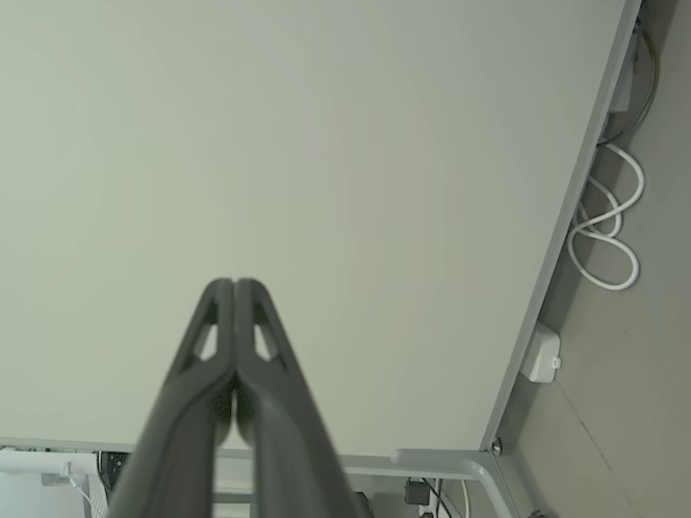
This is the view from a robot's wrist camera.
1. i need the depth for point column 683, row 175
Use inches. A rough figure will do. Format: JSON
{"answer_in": 28}
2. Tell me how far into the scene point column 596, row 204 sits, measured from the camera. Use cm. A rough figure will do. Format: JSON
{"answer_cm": 85}
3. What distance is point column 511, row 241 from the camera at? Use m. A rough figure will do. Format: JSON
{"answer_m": 0.83}
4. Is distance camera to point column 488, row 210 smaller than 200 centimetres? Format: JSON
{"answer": true}
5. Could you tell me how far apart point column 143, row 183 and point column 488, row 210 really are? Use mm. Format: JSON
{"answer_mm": 501}
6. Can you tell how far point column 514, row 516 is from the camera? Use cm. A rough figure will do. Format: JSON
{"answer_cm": 93}
